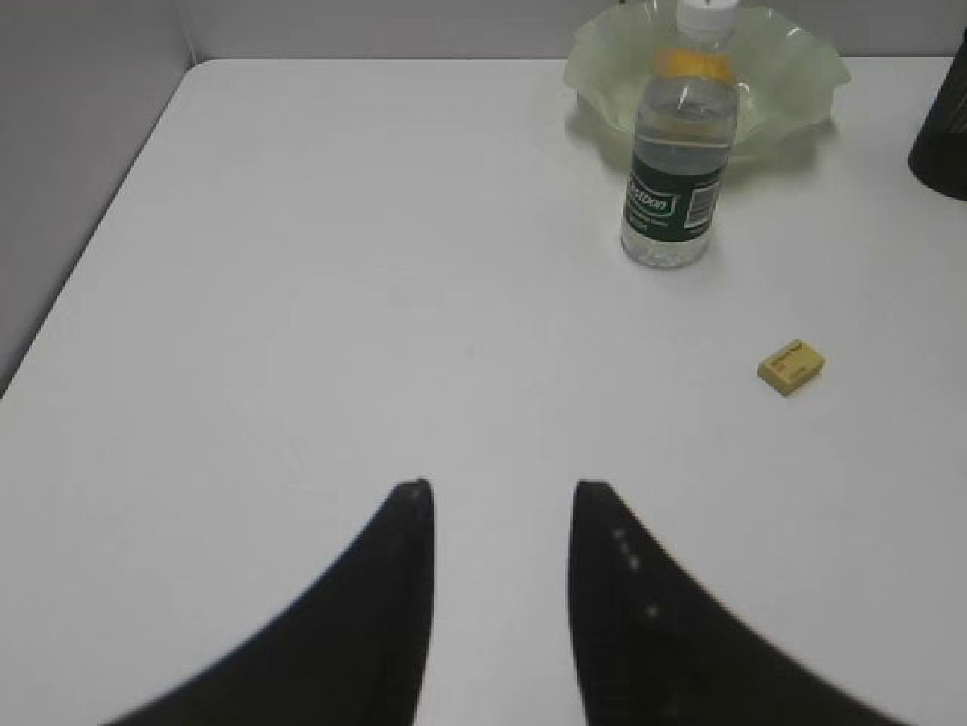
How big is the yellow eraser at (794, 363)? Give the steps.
Actual size ≈ 3.3 cm
Endpoints: (769, 382), (813, 350)
Apparent size = sqrt((813 - 769)^2 + (382 - 350)^2) = 54 px
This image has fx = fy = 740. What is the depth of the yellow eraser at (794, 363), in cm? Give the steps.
Depth = focal length * actual size / apparent size = 740 * 3.3 / 54 = 45.2 cm
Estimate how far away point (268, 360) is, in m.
0.452
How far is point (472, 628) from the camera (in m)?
0.343
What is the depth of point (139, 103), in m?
0.596
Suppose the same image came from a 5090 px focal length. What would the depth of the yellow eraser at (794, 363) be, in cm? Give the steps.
Depth = focal length * actual size / apparent size = 5090 * 3.3 / 54 = 311.1 cm
